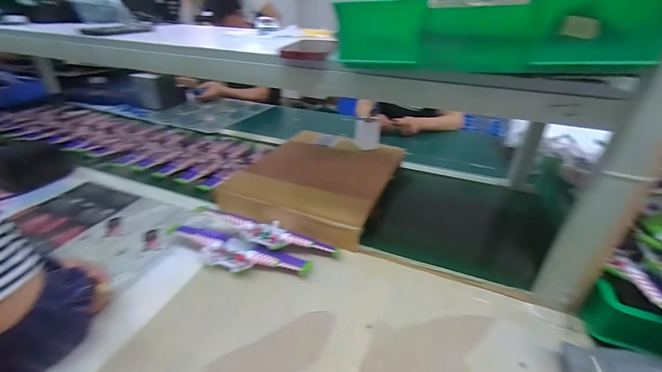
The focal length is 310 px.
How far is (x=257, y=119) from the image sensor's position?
52.72 inches

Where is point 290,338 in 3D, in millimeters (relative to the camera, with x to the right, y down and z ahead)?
(-63, 235, 479)

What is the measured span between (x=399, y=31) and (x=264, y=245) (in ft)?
1.386

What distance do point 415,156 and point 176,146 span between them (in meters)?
0.919

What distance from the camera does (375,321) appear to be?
496mm

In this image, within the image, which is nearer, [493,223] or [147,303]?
[147,303]

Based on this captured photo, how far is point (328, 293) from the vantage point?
0.540 m

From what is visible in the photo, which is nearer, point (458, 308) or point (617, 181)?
point (617, 181)

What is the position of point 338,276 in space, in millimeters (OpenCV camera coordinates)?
(14, 165, 569)

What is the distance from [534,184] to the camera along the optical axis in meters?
0.835

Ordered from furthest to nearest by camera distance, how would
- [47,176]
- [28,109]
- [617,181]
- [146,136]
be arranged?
[28,109] > [146,136] > [47,176] > [617,181]

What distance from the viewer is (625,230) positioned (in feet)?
1.390

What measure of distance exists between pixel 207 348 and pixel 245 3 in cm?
237.1

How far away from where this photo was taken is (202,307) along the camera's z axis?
0.503 meters

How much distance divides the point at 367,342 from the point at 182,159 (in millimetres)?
753

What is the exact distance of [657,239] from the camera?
19.15 inches

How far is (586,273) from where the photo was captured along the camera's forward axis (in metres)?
0.464

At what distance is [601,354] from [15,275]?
0.761 m

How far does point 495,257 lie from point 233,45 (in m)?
0.978

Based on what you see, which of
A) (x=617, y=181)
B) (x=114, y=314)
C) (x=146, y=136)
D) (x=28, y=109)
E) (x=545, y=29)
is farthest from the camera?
(x=28, y=109)

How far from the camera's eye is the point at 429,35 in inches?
15.66

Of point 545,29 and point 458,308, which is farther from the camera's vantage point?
point 458,308

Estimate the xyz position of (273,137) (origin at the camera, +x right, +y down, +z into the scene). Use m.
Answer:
(-0.235, -0.198, 1.270)
